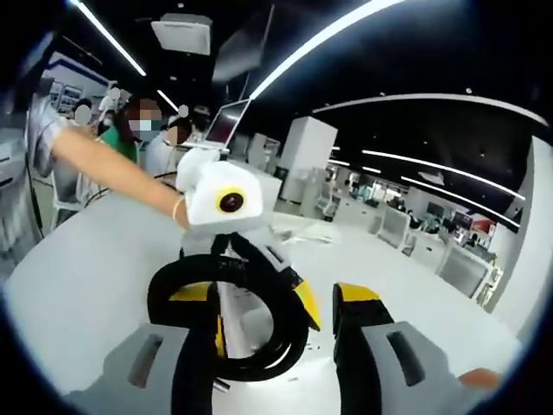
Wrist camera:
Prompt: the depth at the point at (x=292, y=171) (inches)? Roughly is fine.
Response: approx. 186 in

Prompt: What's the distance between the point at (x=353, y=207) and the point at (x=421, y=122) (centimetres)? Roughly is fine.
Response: approx. 250 cm

